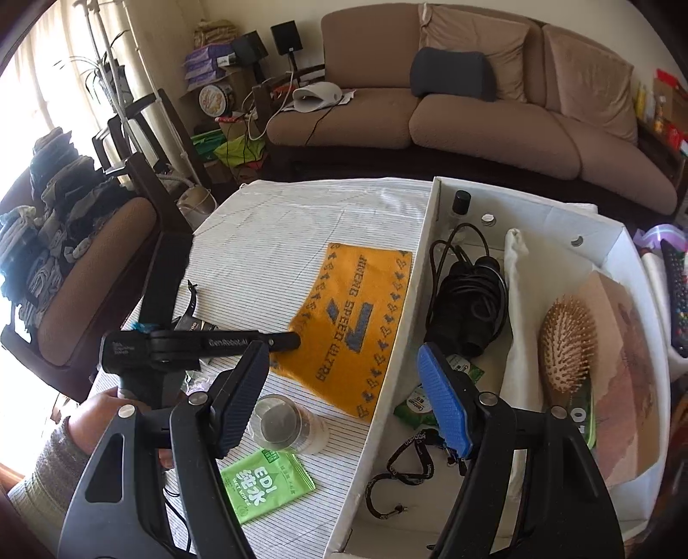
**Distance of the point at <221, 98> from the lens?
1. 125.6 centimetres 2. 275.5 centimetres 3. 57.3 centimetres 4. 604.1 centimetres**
1

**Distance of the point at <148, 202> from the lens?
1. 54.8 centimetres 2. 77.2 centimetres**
2

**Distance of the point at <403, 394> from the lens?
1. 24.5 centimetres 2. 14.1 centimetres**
1

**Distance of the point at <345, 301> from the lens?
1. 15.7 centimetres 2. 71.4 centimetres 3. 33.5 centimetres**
3

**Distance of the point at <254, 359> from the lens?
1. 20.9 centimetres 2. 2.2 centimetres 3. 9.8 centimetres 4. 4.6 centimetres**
3

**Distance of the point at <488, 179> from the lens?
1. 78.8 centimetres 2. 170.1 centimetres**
1

